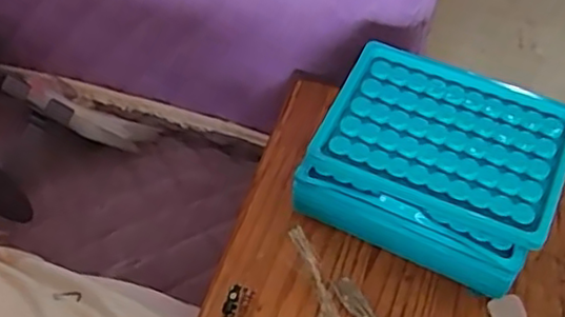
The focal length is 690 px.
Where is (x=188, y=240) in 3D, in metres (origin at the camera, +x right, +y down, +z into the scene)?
(-0.070, 0.061, 0.514)

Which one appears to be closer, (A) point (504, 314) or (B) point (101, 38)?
(A) point (504, 314)

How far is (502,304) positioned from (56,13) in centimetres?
38.4

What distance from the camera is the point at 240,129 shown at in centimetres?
56.5

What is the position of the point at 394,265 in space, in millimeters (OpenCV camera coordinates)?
(66, 64, 408)

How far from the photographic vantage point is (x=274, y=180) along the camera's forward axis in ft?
1.449

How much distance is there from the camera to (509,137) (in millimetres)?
394

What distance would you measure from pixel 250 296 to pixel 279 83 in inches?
7.40

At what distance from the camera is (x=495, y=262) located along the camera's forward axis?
1.204 ft

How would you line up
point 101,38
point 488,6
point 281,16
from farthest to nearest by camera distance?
point 488,6 → point 101,38 → point 281,16

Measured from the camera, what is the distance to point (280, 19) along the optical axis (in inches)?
18.92

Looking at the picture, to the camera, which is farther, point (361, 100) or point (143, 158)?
point (143, 158)

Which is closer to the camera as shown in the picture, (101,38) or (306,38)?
(306,38)

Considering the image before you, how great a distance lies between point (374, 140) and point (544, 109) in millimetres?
104

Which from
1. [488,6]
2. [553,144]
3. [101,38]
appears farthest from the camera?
[488,6]

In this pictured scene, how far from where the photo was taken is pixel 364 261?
0.409 m

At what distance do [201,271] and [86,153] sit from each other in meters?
0.144

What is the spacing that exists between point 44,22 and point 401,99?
0.298m

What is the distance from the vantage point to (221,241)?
1.686 ft

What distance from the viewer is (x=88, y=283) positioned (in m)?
0.414

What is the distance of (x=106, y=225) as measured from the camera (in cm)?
51.9

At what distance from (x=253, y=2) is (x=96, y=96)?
7.02 inches

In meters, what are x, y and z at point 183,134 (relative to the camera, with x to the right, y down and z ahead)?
(-0.083, -0.020, 0.583)
